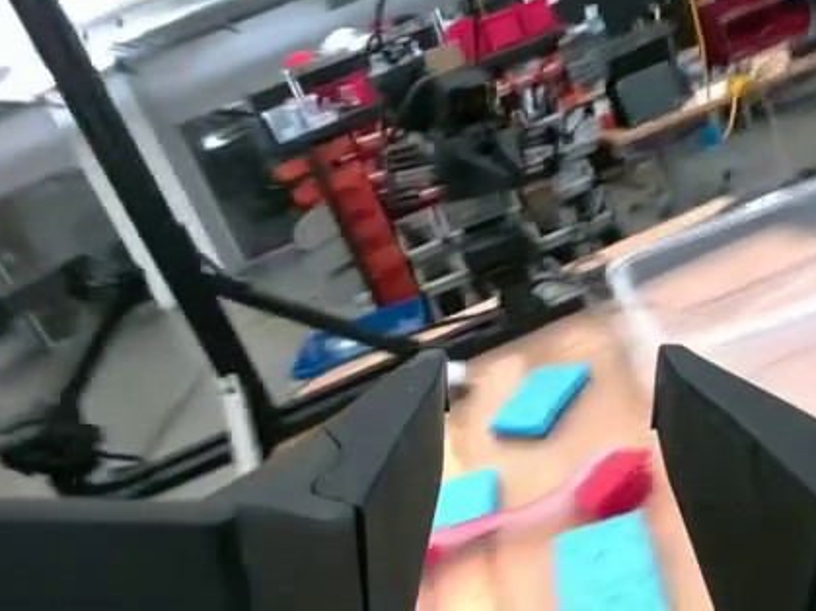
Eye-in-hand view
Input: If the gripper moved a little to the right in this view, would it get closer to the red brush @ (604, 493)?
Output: Yes.
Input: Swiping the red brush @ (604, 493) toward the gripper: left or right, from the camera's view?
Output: Left.
